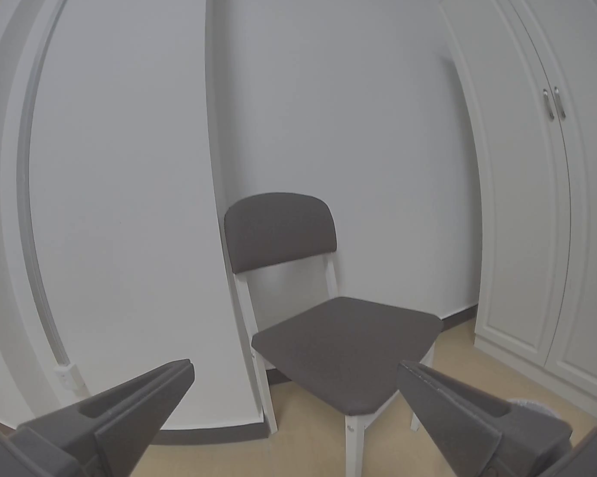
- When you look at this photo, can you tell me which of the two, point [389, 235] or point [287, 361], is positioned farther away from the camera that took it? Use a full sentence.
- Of the pair point [389, 235] and point [287, 361], the one farther out is point [389, 235].
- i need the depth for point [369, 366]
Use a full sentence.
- As far as I can tell, point [369, 366] is 37.4 centimeters from the camera.
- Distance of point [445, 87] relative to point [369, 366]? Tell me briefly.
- The distance separating point [369, 366] and point [445, 87] is roughly 144.4 centimeters.
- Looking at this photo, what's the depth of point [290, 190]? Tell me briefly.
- The depth of point [290, 190] is 85.2 centimeters.
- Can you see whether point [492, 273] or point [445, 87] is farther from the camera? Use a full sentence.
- When point [492, 273] and point [445, 87] are compared by camera distance, the farther is point [445, 87].
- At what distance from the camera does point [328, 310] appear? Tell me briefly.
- From the lens, point [328, 310] is about 65.1 centimeters away.
